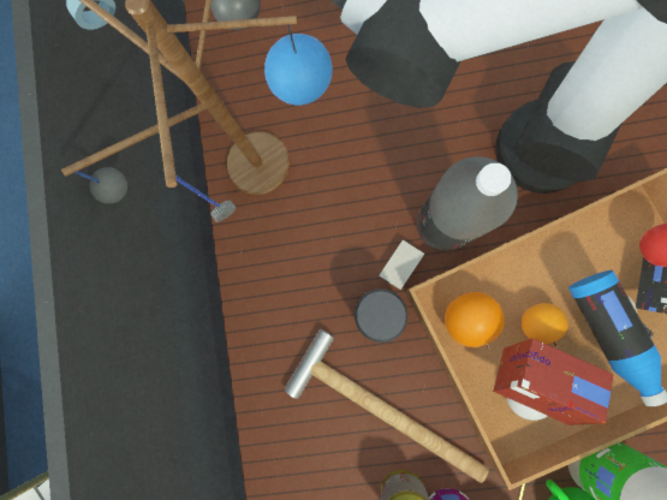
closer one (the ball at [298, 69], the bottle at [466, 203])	the ball
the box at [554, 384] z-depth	658 millimeters
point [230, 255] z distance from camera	841 millimeters
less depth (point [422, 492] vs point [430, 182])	point [422, 492]
